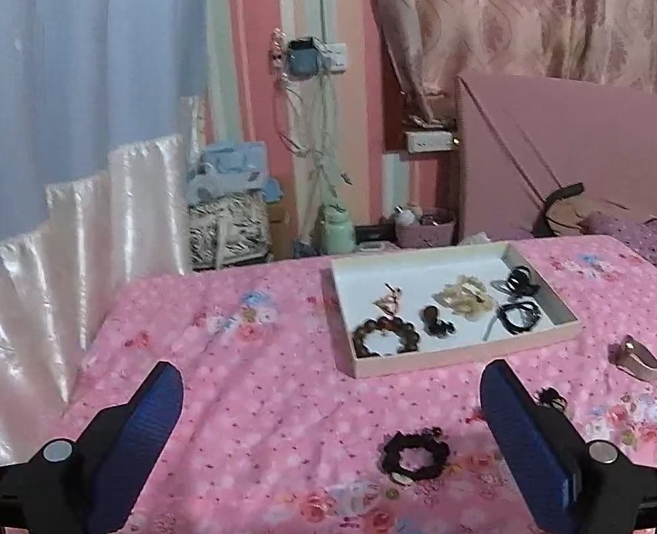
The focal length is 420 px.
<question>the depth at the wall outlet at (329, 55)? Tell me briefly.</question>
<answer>About 43.9 inches.</answer>
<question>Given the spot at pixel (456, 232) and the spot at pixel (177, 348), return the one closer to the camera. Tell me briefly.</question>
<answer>Closer: the spot at pixel (177, 348)</answer>
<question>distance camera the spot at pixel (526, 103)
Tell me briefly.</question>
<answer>Somewhere near 45.8 inches.</answer>
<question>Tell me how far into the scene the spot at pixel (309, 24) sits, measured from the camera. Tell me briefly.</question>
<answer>That's 42.4 inches.</answer>
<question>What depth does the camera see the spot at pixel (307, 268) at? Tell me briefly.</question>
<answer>28.3 inches, roughly.</answer>
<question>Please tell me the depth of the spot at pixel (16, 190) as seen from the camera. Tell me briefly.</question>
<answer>13.3 inches or so.</answer>
